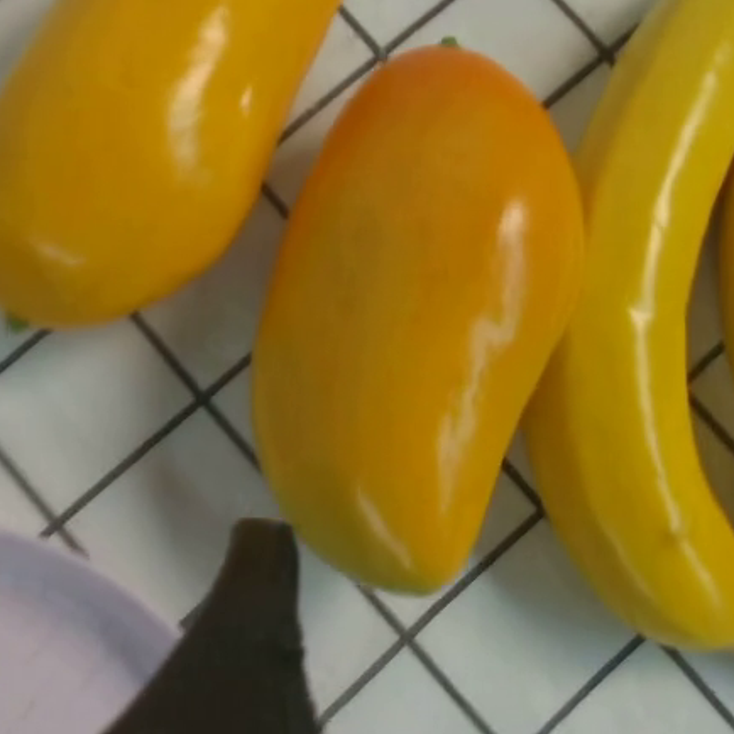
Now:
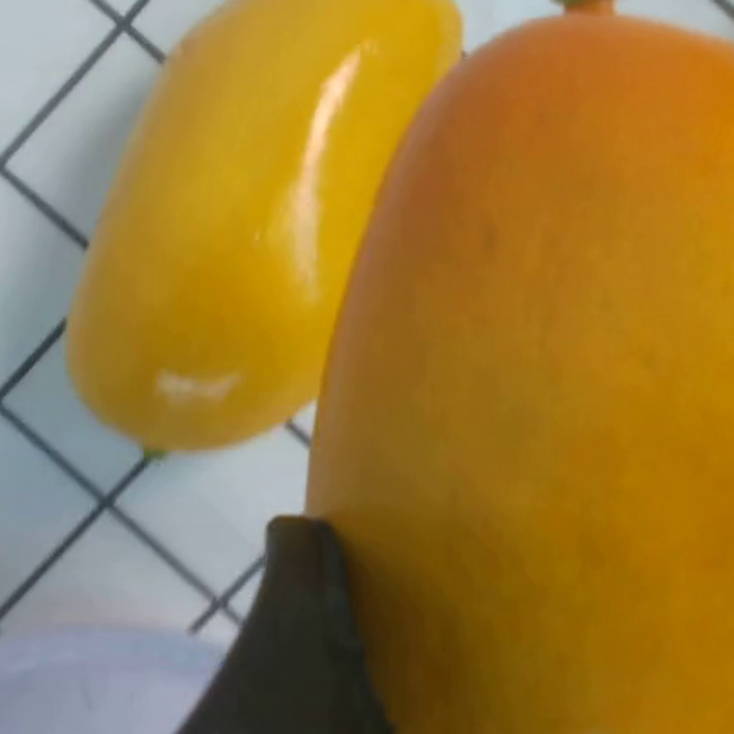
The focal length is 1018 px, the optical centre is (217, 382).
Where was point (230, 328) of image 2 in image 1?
[126, 179]
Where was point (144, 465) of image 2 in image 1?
[2, 369]
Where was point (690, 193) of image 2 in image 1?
out of view
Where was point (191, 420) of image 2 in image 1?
[70, 276]
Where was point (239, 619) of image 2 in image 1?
[73, 542]
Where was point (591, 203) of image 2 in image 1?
out of view
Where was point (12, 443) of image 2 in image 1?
out of view
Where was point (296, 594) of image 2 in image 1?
on the gripper
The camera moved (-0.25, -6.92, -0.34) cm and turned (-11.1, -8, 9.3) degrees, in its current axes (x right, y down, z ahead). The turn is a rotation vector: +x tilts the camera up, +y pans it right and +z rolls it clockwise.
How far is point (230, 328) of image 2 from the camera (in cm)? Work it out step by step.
Match in image 1: (126, 179)
Lens distortion: small
Without the rotation = (126, 179) rotated by (11.1, 8, -9.3) degrees = (217, -28)
Parallax in y = -28 - 328 = -356 px
Pixels from centre = -28 - 382 = -410 px
Depth = (focal length · move down - pixels from centre · move ahead) / parallax = (1018 · (-6.92) - (-410) · (-0.34)) / (-356) = (-7044.56 - 139.4) / (-356) = -7183.96 / (-356) = 20.2 cm
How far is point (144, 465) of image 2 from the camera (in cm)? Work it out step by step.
Match in image 1: (2, 369)
Lens distortion: small
Without the rotation = (2, 369) rotated by (11.1, 8, -9.3) degrees = (129, 195)
Parallax in y = 195 - 465 = -270 px
Pixels from centre = 195 - 382 = -187 px
Depth = (focal length · move down - pixels from centre · move ahead) / parallax = (1018 · (-6.92) - (-187) · (-0.34)) / (-270) = (-7044.56 - 63.58) / (-270) = -7108.14 / (-270) = 26.3 cm
